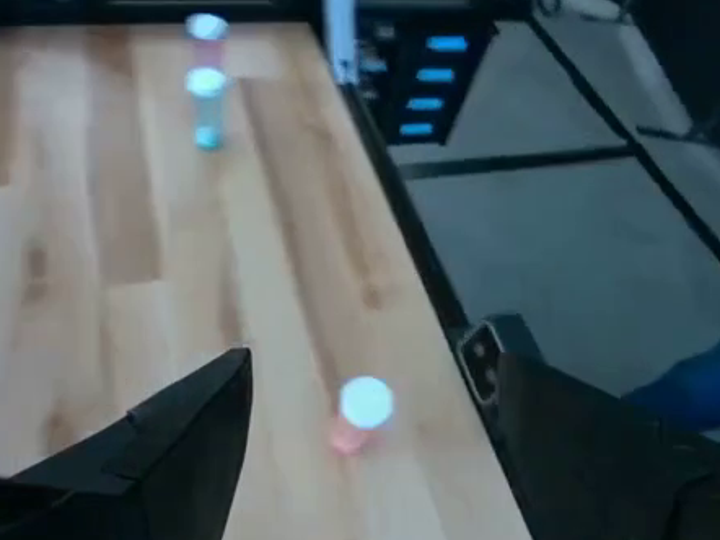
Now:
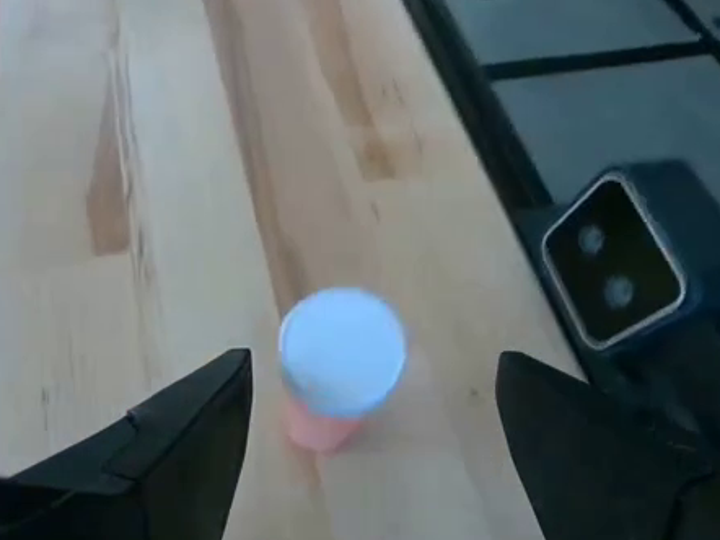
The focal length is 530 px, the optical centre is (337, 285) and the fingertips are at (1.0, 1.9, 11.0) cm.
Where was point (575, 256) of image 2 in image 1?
[473, 357]
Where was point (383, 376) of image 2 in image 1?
[385, 412]
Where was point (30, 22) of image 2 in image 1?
[172, 219]
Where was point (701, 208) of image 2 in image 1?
[527, 340]
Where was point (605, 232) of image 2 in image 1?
[484, 348]
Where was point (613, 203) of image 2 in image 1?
[487, 335]
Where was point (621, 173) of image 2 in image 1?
[490, 322]
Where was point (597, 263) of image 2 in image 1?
[481, 361]
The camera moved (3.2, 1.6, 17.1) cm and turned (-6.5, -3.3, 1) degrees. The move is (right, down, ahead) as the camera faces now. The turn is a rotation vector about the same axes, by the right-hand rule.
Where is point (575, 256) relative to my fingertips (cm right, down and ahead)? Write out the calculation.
Match in image 1: (473, 357)
Lens distortion: small
Without the rotation = (473, 357) rotated by (6.5, 3.3, -1) degrees = (505, 294)
Parallax in x = 505 - 575 = -70 px
Pixels from centre = 505 - 337 = 168 px
Depth = (focal length * move right - pixels from centre * move ahead) / parallax = (530 * 3.2 - 168 * 17.1) / (-70) = (1696 - 2872.8) / (-70) = -1176.8 / (-70) = 16.8 cm
Right of the camera = (x - centre x) * depth / focal length = (575 - 337) * 16.8 / 530 = 7.5 cm
Down from the camera = (y - centre y) * depth / focal length = (256 - 285) * 16.8 / 530 = -0.9 cm
From the fingertips = (right, down, depth) - fingertips = (7.5, -0.9, 16.8) - (1.0, 1.9, 11.0) = (6.5, -2.8, 5.8) cm
Would the fingertips close on that exact spot? no
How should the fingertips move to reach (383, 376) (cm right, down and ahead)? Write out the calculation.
Match in image 1: (385, 412)
Lens distortion: small, but there's too little parallax to triangulate reliably
Estimated depth ≈ 10.7 cm
Right of the camera = (x - centre x) * depth / focal length = (383 - 337) * 10.7 / 530 = 0.9 cm
Down from the camera = (y - centre y) * depth / focal length = (376 - 285) * 10.7 / 530 = 1.8 cm
From the fingertips = (right, down, depth) - fingertips = (0.9, 1.8, 10.7) - (1.0, 1.9, 11.0) = (-0.1, -0.1, -0.3) cm
Would the fingertips close on that exact spot? yes
